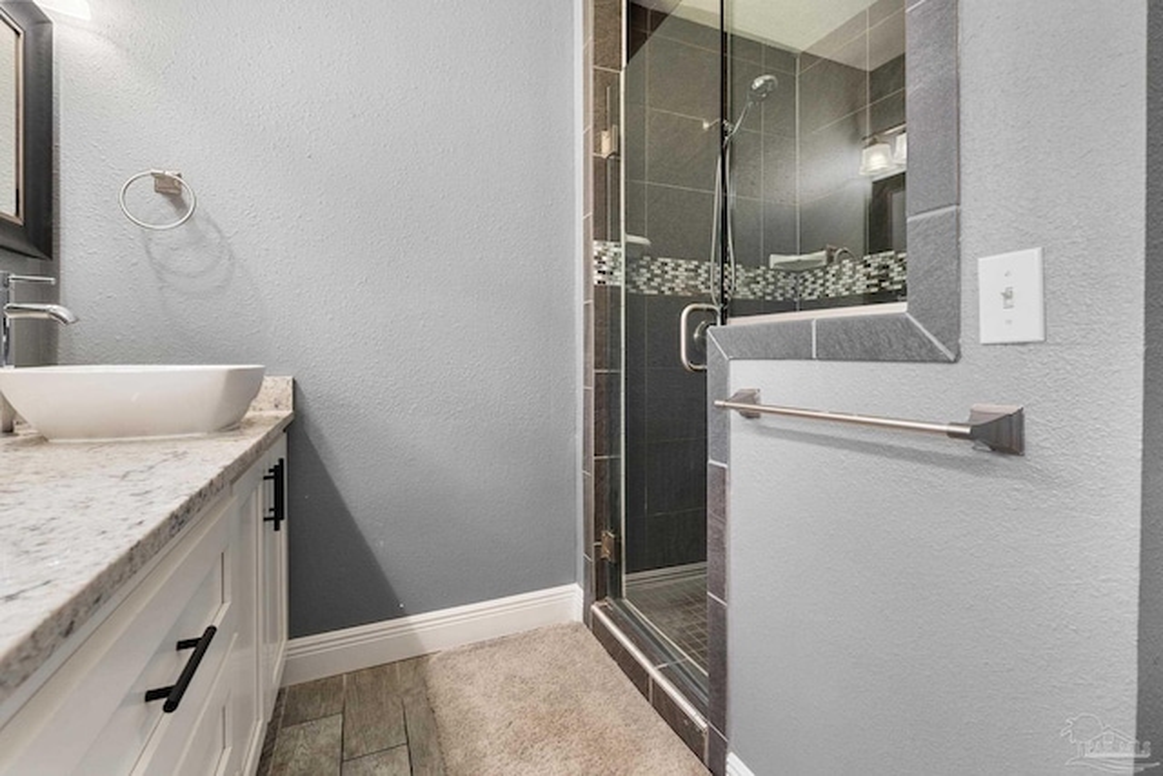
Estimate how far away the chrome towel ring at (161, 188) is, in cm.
143.9
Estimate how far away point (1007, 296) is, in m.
0.651
